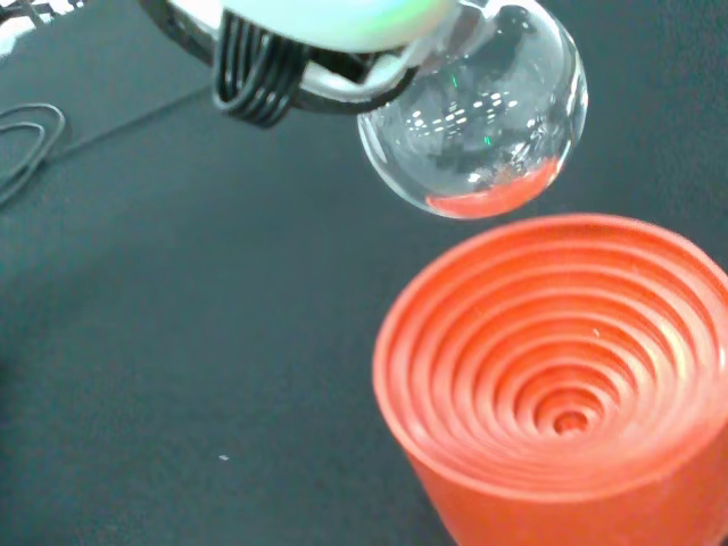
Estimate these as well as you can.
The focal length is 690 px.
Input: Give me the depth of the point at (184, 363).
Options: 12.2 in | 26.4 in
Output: 12.2 in
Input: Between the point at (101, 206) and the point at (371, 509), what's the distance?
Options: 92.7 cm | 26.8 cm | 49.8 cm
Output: 26.8 cm
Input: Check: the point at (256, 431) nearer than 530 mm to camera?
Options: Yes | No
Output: Yes
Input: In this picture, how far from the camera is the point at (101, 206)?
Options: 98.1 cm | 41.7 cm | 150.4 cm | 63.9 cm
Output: 41.7 cm
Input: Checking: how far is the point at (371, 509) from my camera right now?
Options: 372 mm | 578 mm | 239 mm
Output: 239 mm
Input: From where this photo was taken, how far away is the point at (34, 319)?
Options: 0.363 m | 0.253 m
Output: 0.363 m
